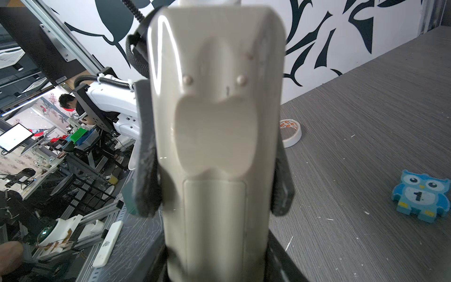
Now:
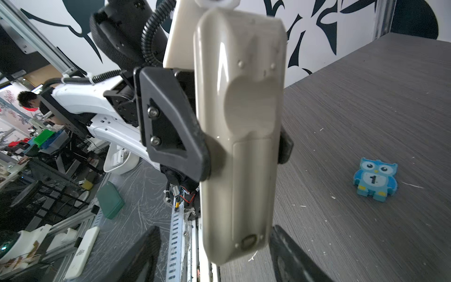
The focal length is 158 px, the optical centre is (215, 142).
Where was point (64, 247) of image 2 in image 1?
[92, 237]
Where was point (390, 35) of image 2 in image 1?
[441, 29]
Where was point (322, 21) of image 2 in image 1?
[355, 17]
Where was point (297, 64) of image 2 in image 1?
[324, 65]
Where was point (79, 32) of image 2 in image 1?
[112, 40]
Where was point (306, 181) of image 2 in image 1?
[334, 192]
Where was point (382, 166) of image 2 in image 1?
[430, 181]
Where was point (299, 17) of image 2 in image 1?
[328, 14]
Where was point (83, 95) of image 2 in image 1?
[114, 100]
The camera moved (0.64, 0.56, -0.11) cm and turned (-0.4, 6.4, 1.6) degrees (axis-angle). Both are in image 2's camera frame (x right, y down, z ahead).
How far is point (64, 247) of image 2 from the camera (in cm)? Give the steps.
Match in image 1: (92, 237)
Lens distortion: small, but non-square pixels can throw off triangulation
Depth by eye ~ 57.1 cm
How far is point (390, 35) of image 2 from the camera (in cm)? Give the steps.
Match in image 1: (441, 29)
Lens distortion: small, but non-square pixels can throw off triangulation
Depth by eye ~ 51.6 cm
